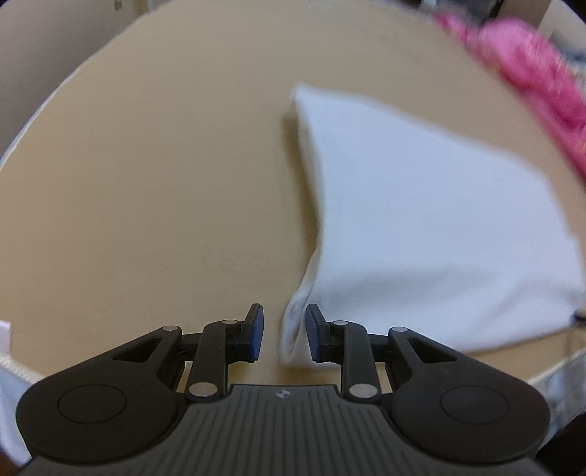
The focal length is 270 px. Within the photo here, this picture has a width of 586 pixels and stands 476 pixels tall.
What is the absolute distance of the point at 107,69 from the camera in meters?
0.33

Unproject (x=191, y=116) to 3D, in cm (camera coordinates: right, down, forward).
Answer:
(-11.5, -15.0, 28.2)

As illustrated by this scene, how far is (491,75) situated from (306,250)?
1.06m

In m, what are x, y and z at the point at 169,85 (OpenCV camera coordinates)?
(-0.170, -0.224, 0.311)

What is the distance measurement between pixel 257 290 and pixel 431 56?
770 mm

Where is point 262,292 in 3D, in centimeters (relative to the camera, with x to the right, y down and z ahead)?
(-2.0, 3.7, 20.2)

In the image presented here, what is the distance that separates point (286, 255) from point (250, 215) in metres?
0.05

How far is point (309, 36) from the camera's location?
44.2cm

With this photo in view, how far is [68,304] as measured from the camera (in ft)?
0.56

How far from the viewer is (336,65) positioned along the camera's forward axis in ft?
1.27

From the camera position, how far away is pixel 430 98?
15.51 inches

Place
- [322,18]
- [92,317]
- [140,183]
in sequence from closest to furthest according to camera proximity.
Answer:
[92,317], [140,183], [322,18]

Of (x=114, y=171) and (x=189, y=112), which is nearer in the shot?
(x=114, y=171)

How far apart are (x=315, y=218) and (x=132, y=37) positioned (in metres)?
0.61

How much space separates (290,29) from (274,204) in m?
0.48

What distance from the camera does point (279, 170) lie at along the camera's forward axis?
10.14 inches

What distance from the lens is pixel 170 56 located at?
0.35 metres

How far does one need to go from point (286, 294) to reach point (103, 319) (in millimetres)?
150

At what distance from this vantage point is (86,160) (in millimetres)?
239

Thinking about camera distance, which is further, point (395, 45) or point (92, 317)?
point (395, 45)

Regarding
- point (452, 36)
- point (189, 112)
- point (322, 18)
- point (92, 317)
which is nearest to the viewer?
point (92, 317)

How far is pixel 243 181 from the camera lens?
24.7 cm

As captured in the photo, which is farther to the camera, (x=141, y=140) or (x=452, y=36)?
(x=452, y=36)
